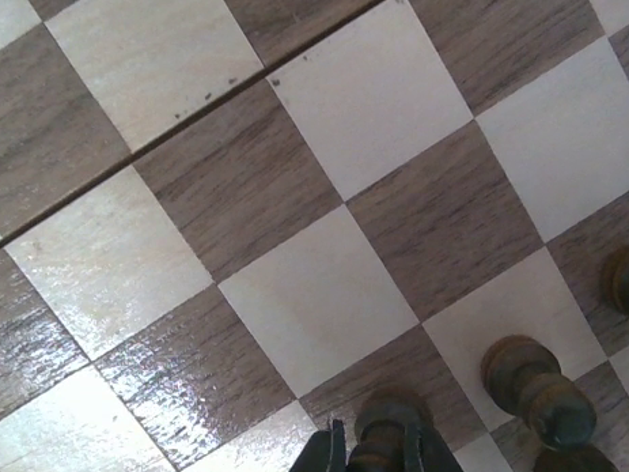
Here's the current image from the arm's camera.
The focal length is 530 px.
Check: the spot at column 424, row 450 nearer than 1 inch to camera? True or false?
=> False
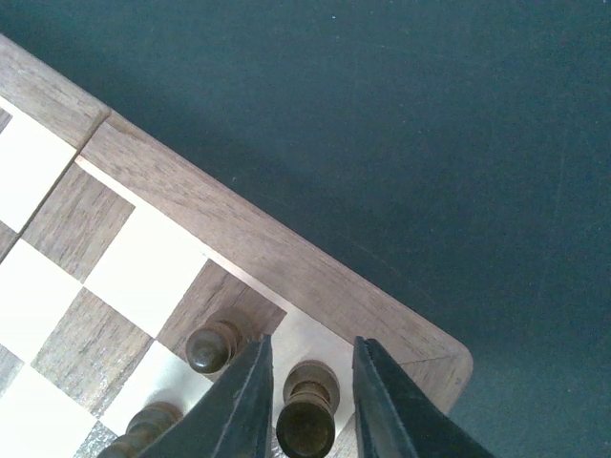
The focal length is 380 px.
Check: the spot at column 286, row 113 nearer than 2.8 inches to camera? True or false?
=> False
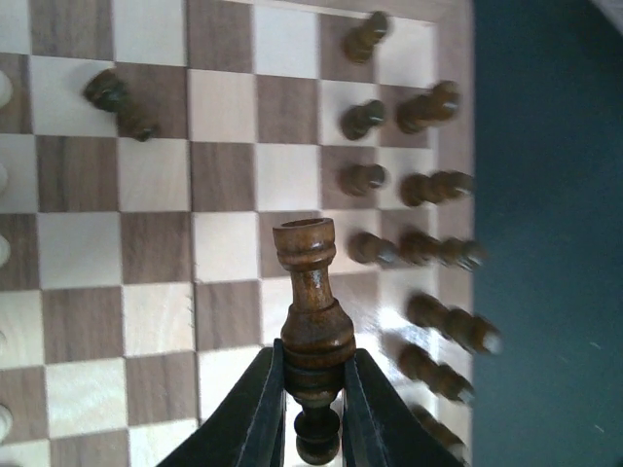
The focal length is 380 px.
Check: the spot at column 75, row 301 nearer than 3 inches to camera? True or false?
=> False
